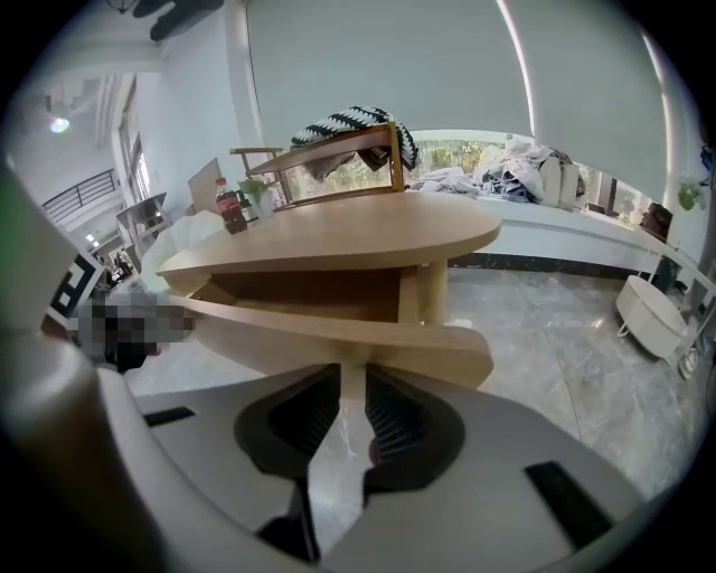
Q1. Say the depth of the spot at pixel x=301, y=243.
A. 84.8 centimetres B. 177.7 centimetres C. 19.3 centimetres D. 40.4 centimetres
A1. C. 19.3 centimetres

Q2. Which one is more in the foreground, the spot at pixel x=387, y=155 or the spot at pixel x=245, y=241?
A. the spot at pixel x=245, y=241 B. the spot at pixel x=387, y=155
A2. A. the spot at pixel x=245, y=241

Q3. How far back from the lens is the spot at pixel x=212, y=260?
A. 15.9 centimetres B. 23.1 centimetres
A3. B. 23.1 centimetres

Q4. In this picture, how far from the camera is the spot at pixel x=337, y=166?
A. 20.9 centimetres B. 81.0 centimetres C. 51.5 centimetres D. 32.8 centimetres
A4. B. 81.0 centimetres

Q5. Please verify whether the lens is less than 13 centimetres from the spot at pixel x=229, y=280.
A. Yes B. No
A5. B. No

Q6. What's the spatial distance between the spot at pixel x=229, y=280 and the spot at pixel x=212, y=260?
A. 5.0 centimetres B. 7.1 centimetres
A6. B. 7.1 centimetres

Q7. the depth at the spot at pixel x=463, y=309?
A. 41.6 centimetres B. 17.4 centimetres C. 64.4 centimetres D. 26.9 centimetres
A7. C. 64.4 centimetres

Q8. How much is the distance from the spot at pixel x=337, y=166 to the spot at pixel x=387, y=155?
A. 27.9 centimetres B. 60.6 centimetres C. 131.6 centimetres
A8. A. 27.9 centimetres

